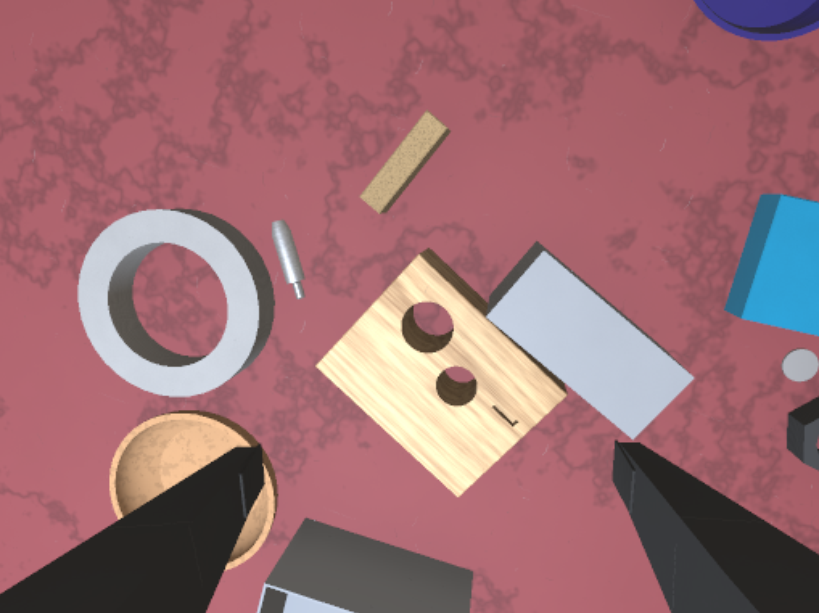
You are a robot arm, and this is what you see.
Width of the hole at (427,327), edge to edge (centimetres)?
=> roughly 3 cm
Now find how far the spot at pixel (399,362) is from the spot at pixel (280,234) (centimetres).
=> roughly 11 cm
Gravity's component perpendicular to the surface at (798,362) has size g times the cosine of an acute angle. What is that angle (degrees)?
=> roughly 0 degrees
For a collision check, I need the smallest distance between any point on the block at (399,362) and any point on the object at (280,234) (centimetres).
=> roughly 3 cm
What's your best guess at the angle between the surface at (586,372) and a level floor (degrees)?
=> roughly 0 degrees
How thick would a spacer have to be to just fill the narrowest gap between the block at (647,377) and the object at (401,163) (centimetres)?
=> roughly 8 cm
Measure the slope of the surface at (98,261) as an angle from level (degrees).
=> roughly 0 degrees
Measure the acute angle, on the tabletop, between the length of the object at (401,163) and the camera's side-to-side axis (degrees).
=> roughly 51 degrees
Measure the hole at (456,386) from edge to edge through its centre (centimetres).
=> roughly 2 cm
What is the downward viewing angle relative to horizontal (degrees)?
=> roughly 76 degrees
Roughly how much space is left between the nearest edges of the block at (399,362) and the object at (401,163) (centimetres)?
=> roughly 3 cm
